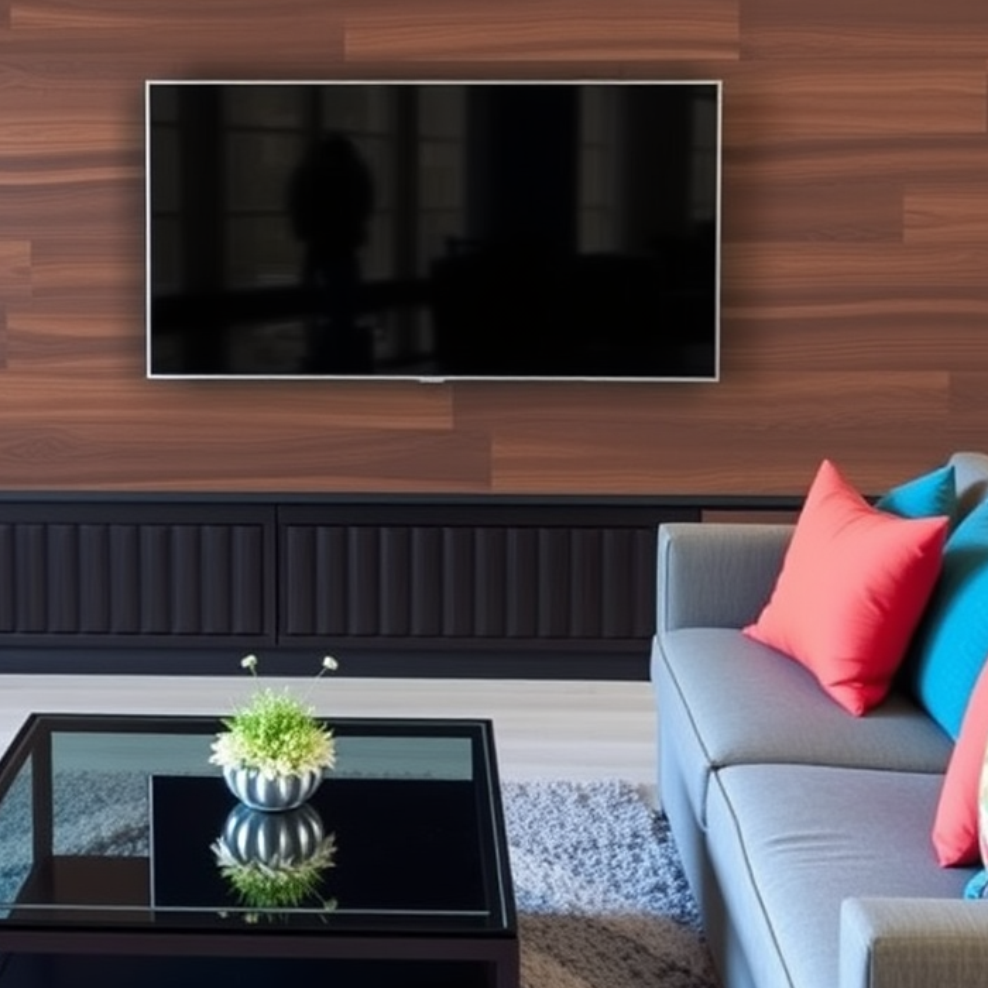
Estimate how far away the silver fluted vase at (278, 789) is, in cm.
269.5
